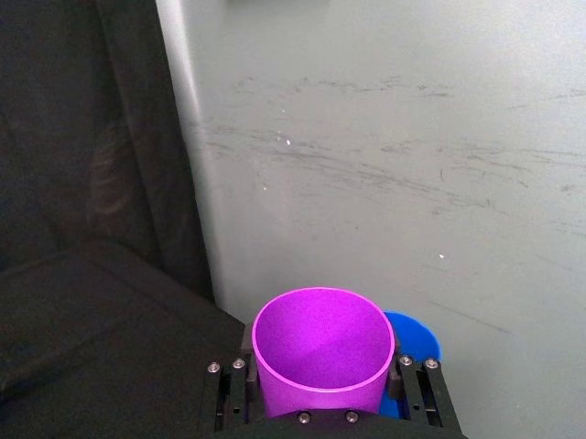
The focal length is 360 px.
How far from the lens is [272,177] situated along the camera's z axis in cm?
77.3

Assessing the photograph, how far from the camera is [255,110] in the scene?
2.427ft

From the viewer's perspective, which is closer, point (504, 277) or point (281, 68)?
point (504, 277)

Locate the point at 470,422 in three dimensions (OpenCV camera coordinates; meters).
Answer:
(0.311, 0.356, 0.625)

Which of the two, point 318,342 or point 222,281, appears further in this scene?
point 222,281

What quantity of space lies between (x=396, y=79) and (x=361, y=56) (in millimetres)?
68

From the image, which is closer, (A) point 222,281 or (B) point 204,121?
(B) point 204,121

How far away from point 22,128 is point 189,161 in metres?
0.339

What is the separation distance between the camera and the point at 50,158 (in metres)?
0.682

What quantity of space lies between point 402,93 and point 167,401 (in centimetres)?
49.0

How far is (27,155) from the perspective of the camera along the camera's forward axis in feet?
2.161

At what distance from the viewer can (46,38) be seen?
24.28 inches

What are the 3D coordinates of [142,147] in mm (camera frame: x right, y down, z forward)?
(-325, -157, 779)

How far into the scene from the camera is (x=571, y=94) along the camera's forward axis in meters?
0.376

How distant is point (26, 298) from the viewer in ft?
1.916

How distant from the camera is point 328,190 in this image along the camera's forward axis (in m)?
0.671

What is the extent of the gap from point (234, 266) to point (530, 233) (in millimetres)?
748

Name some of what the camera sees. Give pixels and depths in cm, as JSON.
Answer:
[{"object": "blue cup", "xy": [415, 336], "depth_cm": 22.9}, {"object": "purple cup", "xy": [323, 349], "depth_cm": 16.8}]
